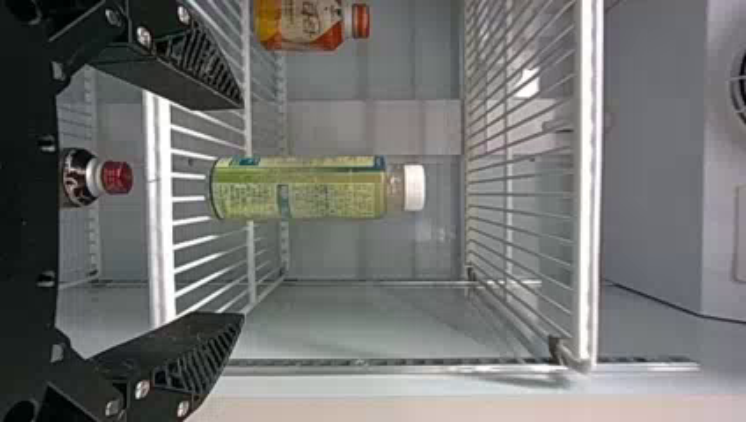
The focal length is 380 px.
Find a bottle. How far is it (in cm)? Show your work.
Position in the image: (299, 25)
Endpoints: (255, 25), (368, 25)
Size in the image = 368 - 255 = 113 px
Real size ~ 12.6 cm
Distance = focal length * real size / size in the image = 380 * 12.6 / 113 = 42.4 cm
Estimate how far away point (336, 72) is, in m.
0.58
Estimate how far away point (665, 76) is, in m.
0.43
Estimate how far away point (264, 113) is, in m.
0.57
